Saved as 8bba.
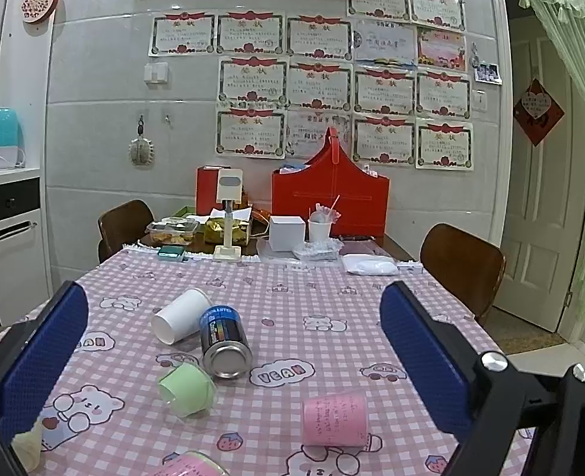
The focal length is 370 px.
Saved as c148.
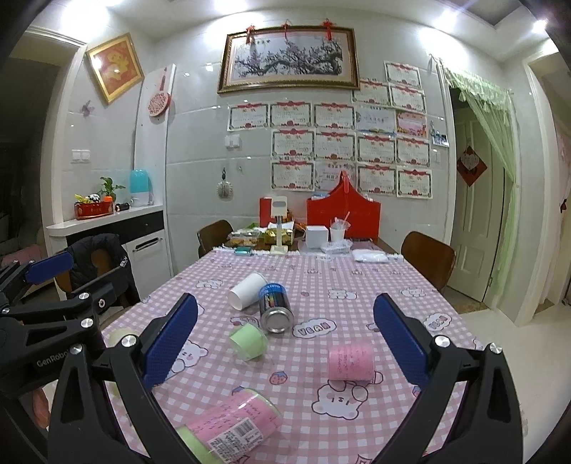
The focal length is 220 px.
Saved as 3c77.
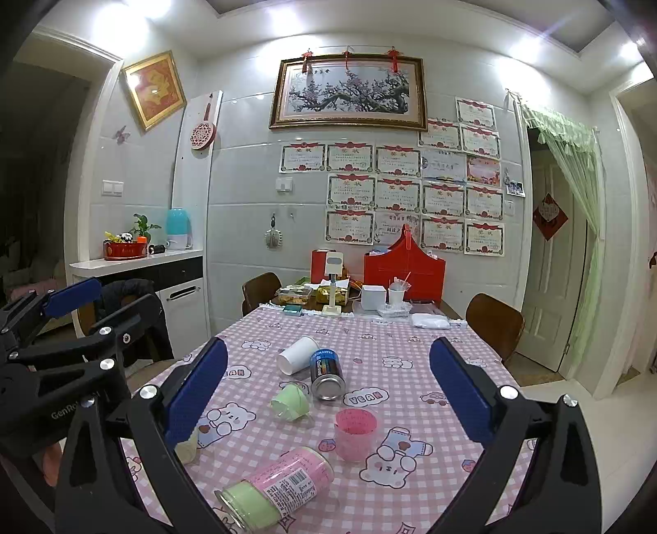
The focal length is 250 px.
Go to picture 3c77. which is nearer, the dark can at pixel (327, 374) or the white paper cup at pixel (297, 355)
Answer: dark can
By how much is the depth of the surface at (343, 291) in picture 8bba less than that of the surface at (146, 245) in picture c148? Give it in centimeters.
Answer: 51.4
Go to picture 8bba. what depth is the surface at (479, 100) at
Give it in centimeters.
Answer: 139.4
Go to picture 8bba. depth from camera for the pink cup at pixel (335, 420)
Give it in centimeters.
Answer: 34.8
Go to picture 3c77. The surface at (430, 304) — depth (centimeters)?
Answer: 112.2
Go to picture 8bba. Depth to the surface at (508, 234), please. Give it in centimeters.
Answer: 226.0
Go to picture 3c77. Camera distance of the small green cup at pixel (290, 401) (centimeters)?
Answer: 37.4
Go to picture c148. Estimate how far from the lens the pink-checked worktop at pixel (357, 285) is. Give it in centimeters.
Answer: 62.1
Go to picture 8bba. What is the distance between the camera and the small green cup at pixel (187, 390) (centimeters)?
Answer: 38.1
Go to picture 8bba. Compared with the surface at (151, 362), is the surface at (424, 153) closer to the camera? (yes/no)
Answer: No.
